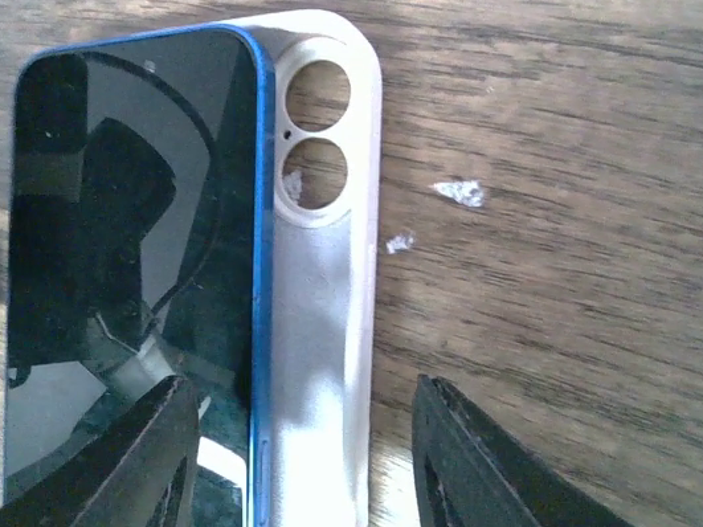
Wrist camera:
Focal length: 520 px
**how far forward must the claw go to be level with the white case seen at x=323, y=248
Give it in centimeters. Round it. Say it as you would aloud.**
Three centimetres

